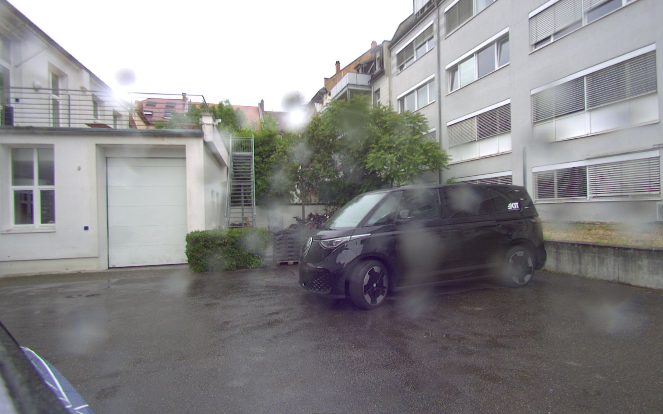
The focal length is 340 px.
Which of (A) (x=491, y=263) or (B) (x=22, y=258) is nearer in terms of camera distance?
(A) (x=491, y=263)

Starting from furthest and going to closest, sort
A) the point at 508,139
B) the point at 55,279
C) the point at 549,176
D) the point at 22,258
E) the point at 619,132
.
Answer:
the point at 508,139
the point at 549,176
the point at 619,132
the point at 22,258
the point at 55,279

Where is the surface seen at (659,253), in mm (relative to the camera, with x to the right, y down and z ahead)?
(5393, 747, 5583)

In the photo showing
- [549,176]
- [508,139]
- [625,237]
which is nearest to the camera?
[625,237]

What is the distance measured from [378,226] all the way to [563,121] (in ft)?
38.0

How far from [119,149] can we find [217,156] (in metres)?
3.46

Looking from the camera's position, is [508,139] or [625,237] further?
[508,139]

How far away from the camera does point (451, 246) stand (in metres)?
5.54

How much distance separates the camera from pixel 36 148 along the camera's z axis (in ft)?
32.6

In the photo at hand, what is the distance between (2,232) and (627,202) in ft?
60.4

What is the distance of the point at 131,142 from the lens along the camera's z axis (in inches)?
398

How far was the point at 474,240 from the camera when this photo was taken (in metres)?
5.78

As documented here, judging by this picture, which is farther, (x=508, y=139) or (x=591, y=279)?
(x=508, y=139)

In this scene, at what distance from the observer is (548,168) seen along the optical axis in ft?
43.7

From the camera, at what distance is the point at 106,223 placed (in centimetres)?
1057

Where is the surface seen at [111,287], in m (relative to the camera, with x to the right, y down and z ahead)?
(-6.55, 2.41, 10.50)

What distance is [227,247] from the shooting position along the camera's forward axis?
864cm

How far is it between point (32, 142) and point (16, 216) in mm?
2232

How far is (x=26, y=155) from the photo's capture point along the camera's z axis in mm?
10112

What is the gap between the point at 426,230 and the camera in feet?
18.2

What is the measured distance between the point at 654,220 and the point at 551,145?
4161 mm

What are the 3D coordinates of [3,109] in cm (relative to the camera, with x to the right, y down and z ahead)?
(-912, -264, 975)

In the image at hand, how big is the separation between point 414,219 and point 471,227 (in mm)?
1070
